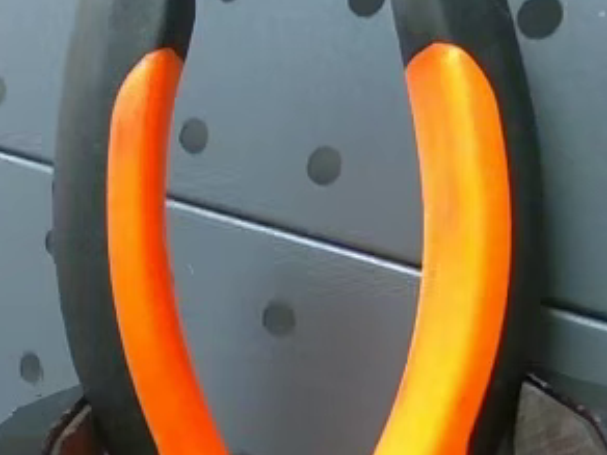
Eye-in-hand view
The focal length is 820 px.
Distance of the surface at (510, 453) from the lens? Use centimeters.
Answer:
About 10.4 centimeters.
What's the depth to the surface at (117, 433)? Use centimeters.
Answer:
About 8.5 centimeters.
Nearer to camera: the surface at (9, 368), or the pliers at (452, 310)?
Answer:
The pliers at (452, 310).
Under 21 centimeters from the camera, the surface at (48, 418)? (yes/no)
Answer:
Yes.
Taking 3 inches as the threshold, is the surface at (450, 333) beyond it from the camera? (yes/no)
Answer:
Yes.
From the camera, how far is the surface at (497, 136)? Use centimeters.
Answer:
About 9.5 centimeters.
